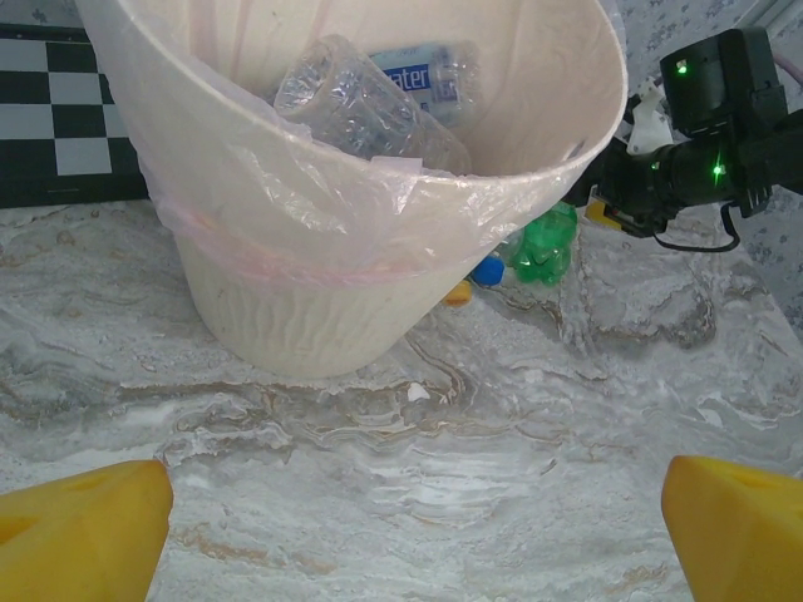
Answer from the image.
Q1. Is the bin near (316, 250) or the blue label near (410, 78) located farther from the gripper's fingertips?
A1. The blue label.

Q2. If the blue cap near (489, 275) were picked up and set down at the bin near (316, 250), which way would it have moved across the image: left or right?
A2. Left.

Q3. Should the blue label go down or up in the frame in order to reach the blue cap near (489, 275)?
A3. Down.

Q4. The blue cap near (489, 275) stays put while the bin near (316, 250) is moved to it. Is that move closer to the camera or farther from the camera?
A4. Farther.

